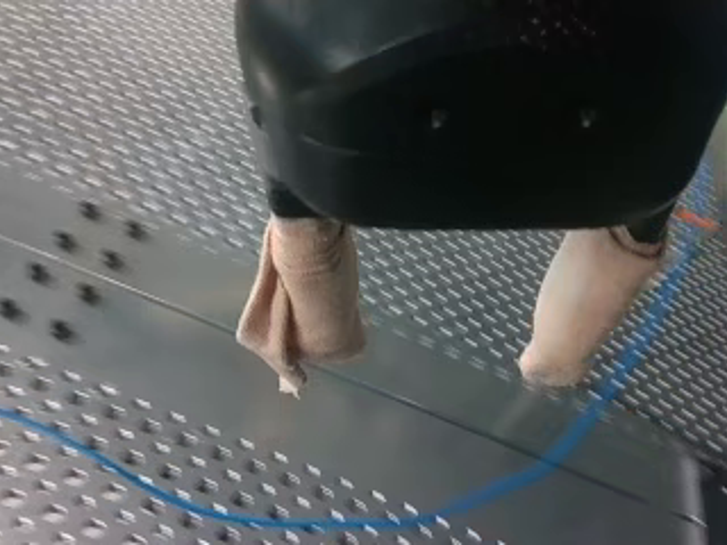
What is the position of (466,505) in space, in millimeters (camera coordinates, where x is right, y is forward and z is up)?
(62, 408, -140)

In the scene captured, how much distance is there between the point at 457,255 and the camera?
55.5 cm

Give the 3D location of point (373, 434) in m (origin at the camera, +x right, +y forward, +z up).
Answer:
(0.006, 0.422, -0.100)

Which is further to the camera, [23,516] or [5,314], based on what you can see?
[5,314]

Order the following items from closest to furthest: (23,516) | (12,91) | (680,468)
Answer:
(23,516), (680,468), (12,91)

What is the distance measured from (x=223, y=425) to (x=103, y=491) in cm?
7.0

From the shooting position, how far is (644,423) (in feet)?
1.623

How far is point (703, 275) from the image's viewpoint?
2.109 ft

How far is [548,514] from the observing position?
1.381 ft

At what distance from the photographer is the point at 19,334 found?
39.8 cm

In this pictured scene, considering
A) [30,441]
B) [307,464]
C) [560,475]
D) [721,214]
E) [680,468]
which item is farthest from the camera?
[721,214]

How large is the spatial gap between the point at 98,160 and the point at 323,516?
0.295 metres

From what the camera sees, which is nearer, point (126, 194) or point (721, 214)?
point (126, 194)

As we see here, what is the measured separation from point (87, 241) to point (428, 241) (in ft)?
0.813

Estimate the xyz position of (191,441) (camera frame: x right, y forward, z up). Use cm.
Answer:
(-9.4, 38.7, -9.4)

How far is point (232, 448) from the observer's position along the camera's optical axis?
1.278 ft

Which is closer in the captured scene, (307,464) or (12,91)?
(307,464)

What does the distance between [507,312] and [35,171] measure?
0.346 metres

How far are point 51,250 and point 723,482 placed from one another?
47.8 cm

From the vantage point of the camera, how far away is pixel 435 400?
0.453 metres

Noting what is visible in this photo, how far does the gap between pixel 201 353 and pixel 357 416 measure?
10.3cm

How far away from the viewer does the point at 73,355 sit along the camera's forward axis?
399 mm

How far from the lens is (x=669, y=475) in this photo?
1.539 ft
